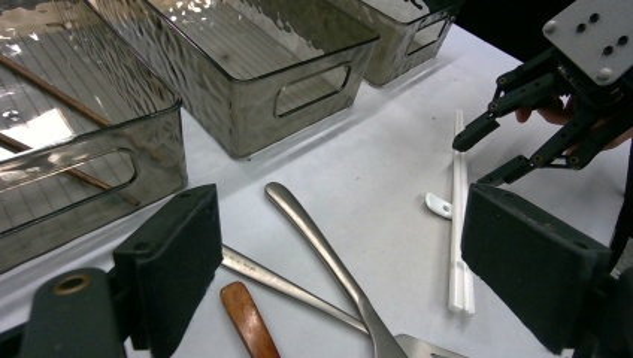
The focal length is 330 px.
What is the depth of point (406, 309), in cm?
21.3
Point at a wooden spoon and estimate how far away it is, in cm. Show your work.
Location: (238, 302)
Edges: (237, 329), (261, 317)
Size in the image = √((261 − 237)² + (329 − 317)²) = 27 px
Physical size ≈ 1.4 cm
Distance = focal length × physical size / size in the image = 330 × 1.4 / 27 = 17.1 cm
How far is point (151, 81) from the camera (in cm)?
20.2
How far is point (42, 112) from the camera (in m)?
0.25
